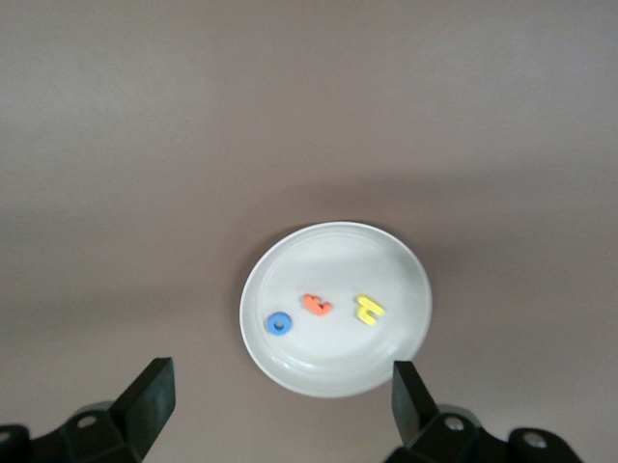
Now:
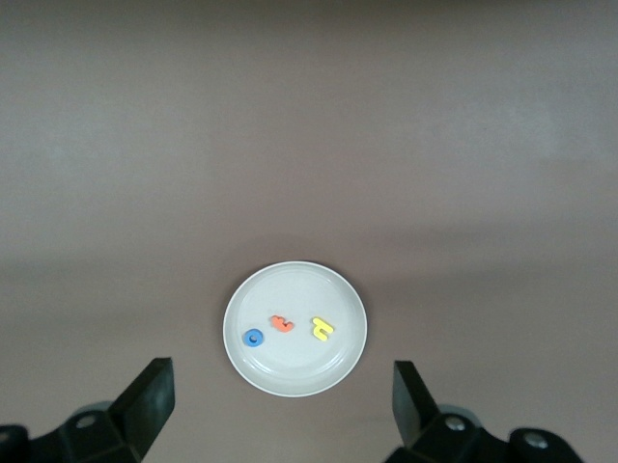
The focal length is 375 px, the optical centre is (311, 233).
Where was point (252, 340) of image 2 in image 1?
[277, 326]
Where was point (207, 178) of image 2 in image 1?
[206, 106]
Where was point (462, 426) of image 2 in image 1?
on the gripper
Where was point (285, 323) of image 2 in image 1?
[321, 304]
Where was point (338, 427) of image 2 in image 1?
[386, 427]
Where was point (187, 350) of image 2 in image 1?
[192, 343]
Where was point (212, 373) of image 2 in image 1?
[226, 370]
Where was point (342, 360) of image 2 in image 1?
[395, 348]
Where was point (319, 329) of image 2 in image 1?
[365, 310]
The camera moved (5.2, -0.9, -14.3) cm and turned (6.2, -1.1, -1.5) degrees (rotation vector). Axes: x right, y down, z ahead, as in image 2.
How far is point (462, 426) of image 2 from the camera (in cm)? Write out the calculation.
Match in image 1: it moves with the camera, so can't triangulate
Depth ≈ 10.2 cm
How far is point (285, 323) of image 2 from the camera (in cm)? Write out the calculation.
Match in image 1: (321, 304)
Lens distortion: small
Without the rotation = (321, 304) rotated by (-6.2, 1.1, 1.5) degrees = (326, 347)
Disparity in x = 326 - 285 = 41 px
Pixels from centre = 326 - 311 = 15 px
Depth = (focal length * move right - pixels from centre * move ahead) / disparity = (375 * 5.2 - 15 * (-14.3)) / 41 = (1950 - (-214.5)) / 41 = 2164.5 / 41 = 52.8 cm
